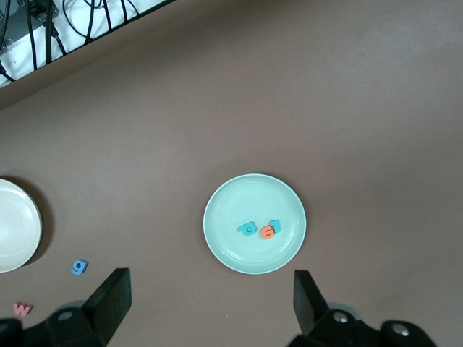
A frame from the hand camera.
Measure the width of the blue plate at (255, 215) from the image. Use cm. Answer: 20 cm, roughly.
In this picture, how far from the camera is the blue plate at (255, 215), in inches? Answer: 22 in, roughly.
